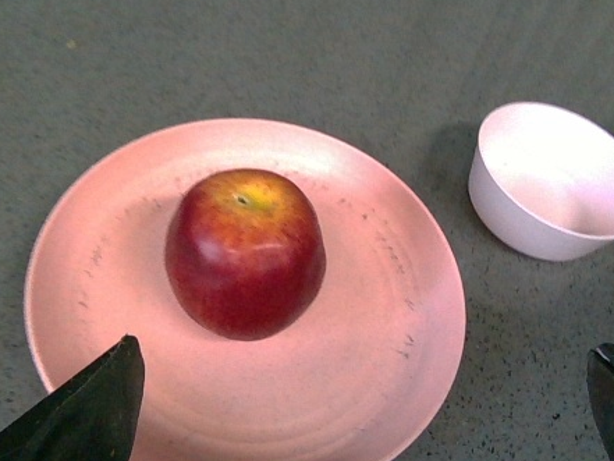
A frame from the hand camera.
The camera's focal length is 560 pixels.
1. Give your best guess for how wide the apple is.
~7.3cm
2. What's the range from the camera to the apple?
~23.8cm
